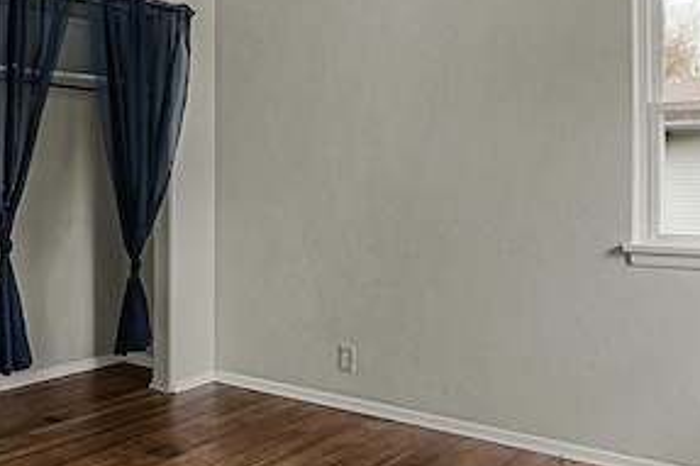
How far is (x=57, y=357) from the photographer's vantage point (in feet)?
16.2

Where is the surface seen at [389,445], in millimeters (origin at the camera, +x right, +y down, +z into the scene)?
(154, 967, 3998)

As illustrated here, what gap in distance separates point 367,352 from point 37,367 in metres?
1.98

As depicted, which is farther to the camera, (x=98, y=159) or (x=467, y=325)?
(x=98, y=159)

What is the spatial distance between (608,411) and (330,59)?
2123 millimetres

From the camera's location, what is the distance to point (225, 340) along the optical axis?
195 inches

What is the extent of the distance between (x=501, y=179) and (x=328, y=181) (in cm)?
94

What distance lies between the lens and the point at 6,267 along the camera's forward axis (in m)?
3.63

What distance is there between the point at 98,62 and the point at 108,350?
2068mm

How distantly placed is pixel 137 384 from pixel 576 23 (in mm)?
3049

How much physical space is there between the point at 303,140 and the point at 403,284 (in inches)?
37.5

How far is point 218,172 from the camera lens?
4.88 metres

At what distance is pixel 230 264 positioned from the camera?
490 centimetres

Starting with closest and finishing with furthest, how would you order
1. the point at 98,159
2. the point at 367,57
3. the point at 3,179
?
the point at 3,179, the point at 367,57, the point at 98,159

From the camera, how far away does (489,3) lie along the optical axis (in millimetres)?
3992

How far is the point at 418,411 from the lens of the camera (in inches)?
170

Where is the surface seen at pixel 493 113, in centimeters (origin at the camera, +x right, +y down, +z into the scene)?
(64, -56, 403)

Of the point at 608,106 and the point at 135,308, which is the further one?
the point at 135,308

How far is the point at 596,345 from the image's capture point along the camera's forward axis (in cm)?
388

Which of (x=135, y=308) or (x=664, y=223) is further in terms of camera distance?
(x=135, y=308)

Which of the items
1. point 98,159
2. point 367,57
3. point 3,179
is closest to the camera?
point 3,179

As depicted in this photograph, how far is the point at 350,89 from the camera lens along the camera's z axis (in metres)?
4.41

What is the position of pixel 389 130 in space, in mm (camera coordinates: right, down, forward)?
(182, -526, 4310)
